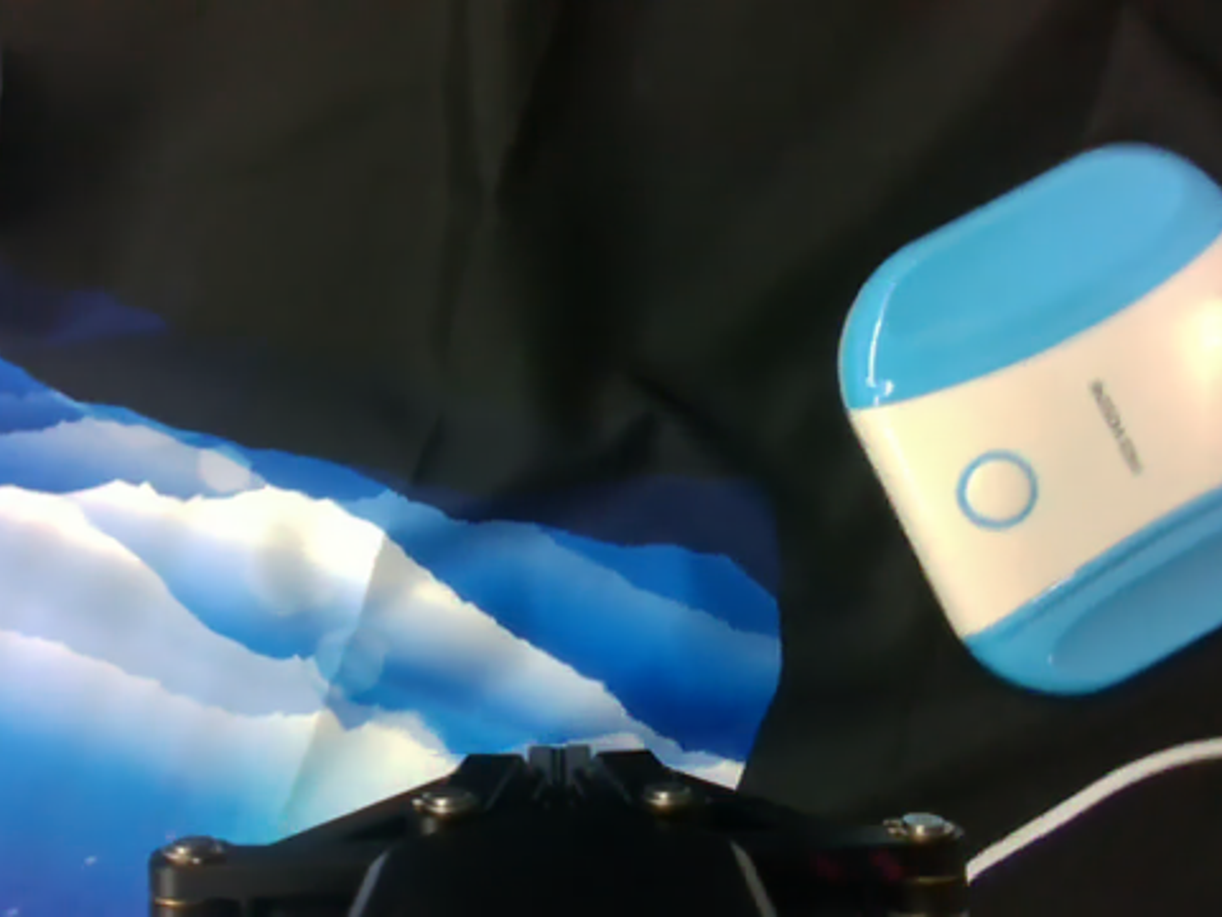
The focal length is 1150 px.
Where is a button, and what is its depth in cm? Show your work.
Position in the image: (1001, 490)
Endpoints: (968, 518), (1024, 462)
Apparent size = sqrt((1024 - 968)^2 + (518 - 462)^2) = 79 px
Real size ≈ 2.7 cm
Depth = focal length * real size / apparent size = 1150 * 2.7 / 79 = 39.3 cm
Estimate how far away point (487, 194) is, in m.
0.399
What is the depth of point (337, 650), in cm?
40.8
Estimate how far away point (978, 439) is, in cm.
39.6
